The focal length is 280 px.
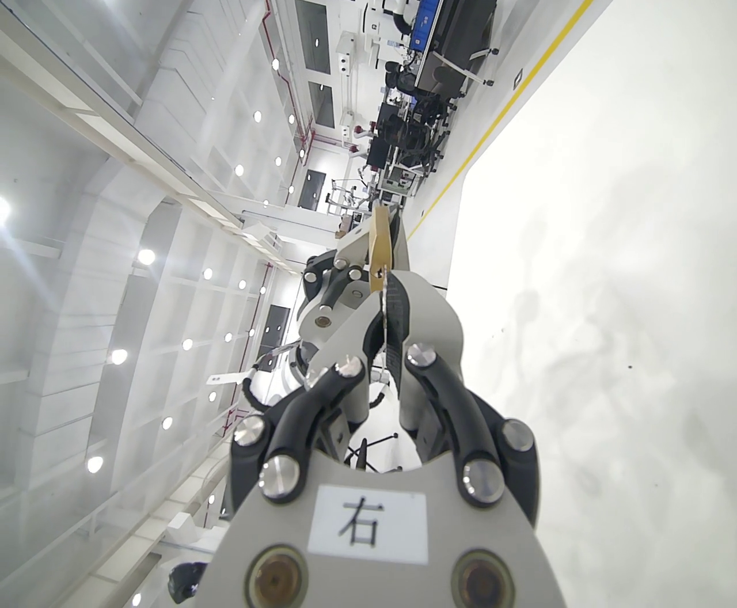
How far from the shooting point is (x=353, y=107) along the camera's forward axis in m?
6.319

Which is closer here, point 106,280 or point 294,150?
point 106,280

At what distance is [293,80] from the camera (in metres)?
5.666

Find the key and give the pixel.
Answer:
(385, 314)

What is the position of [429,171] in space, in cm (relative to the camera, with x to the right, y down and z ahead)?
(97.8, -202.7, 463.0)

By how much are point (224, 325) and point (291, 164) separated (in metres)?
4.001

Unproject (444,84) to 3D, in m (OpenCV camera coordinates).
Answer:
(0.898, -2.549, 3.289)

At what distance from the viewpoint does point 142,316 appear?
3.493m

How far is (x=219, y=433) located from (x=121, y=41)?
21.539 ft

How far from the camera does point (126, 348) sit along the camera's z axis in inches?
131.90

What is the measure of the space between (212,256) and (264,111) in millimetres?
3091

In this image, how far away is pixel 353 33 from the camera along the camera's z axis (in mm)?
5155

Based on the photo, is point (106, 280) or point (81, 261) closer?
point (81, 261)

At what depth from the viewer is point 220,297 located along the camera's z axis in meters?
5.271

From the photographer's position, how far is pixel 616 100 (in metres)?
0.224

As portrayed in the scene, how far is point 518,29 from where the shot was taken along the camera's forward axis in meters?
2.092

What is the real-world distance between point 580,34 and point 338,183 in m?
5.702

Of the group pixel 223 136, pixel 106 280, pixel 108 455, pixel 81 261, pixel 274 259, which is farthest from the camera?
pixel 274 259
